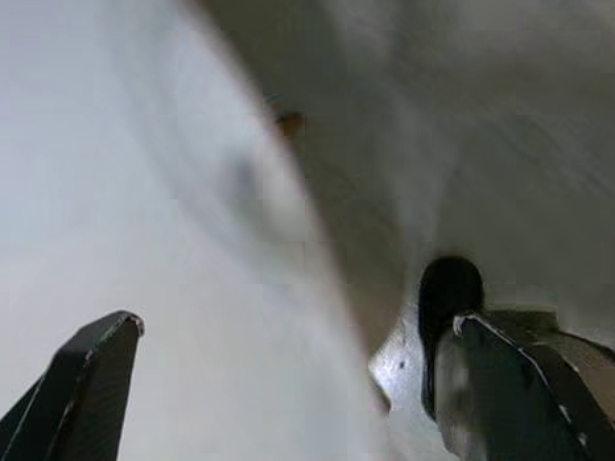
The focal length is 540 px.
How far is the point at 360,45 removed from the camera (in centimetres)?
63.1

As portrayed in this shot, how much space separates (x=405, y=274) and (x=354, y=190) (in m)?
0.114

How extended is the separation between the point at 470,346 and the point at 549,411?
0.034 meters

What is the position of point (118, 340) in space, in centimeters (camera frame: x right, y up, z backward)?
(-3.5, -2.0, -9.6)

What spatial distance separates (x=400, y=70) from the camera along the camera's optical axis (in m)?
0.624

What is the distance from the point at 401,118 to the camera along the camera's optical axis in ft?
2.053

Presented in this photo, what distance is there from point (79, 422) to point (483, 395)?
7.4 centimetres

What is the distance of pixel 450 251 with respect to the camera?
2.065ft

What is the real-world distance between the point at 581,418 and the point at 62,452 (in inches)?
2.84

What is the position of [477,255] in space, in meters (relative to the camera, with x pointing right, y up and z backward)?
(0.191, -0.029, -0.626)

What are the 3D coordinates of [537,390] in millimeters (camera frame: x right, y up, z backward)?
(35, -25, -84)

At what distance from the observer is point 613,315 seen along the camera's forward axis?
24.02 inches

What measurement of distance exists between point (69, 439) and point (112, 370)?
0.067ft

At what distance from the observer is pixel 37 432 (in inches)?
2.74

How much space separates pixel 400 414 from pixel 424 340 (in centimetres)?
9.5

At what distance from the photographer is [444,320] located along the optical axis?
1.979ft

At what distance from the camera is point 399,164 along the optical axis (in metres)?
0.627

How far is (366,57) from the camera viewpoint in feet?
2.067
